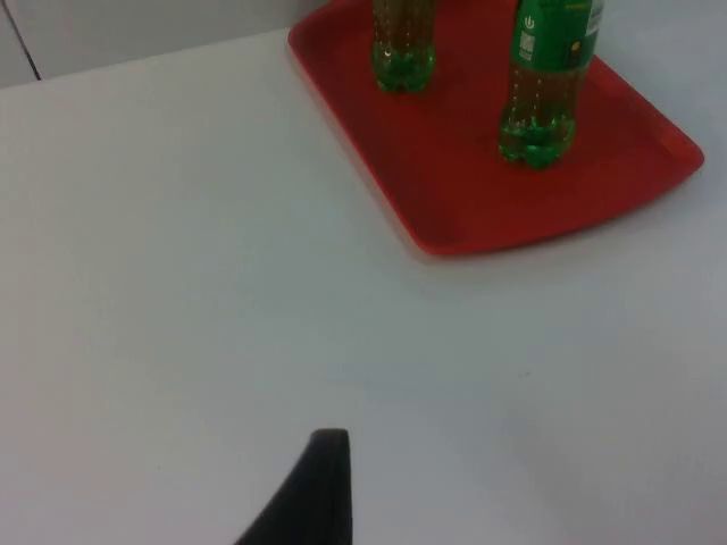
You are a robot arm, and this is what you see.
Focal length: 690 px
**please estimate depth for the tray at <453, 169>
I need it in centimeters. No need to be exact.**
Its depth is about 58 centimeters.

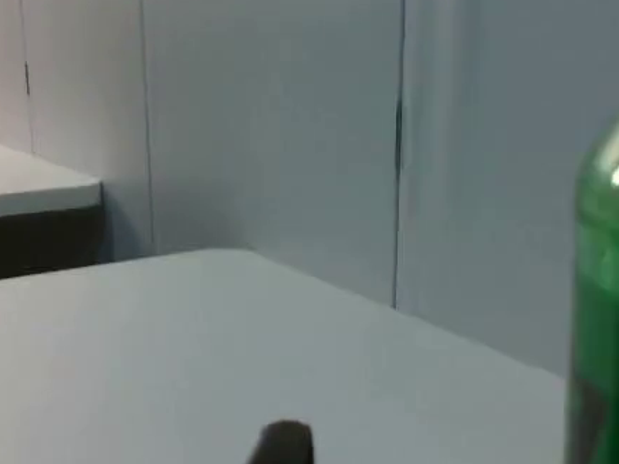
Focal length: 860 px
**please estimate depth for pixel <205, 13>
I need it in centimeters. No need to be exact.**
Its depth is about 72 centimeters.

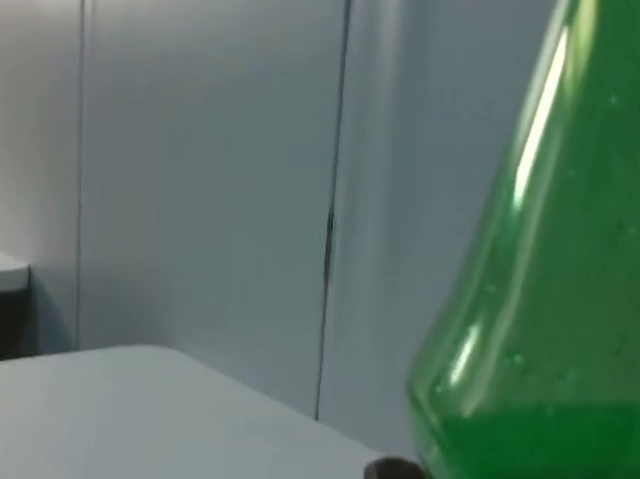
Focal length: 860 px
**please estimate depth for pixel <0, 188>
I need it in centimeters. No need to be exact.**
Its depth is about 101 centimeters.

